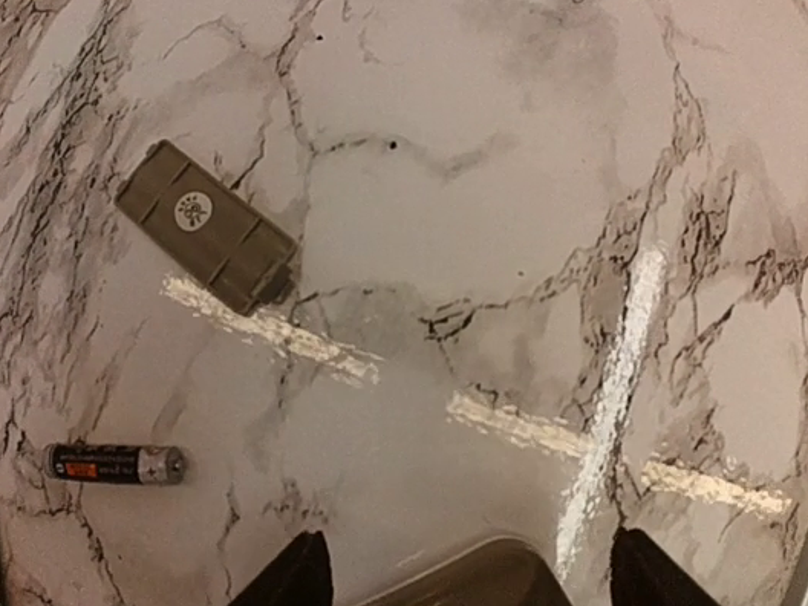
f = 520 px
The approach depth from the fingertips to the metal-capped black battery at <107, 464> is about 1.3 cm.
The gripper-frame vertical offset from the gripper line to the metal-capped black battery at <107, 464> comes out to 0.5 cm up.
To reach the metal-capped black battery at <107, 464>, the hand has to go left.
